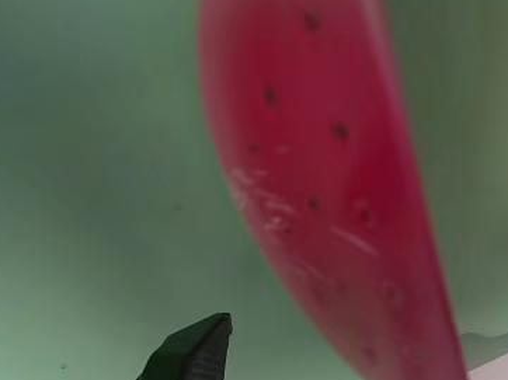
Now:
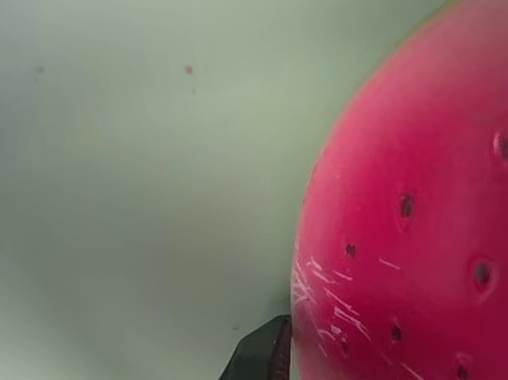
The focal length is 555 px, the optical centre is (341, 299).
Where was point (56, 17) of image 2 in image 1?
out of view
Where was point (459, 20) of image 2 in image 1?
out of view
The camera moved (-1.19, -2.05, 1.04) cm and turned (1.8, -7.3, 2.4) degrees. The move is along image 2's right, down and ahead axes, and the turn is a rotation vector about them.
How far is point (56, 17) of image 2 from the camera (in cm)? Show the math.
Same point in image 1: out of view, so can't triangulate
Estimated depth ≈ 9.1 cm
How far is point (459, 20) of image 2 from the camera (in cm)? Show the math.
Same point in image 1: out of view, so can't triangulate
Estimated depth ≈ 8.1 cm
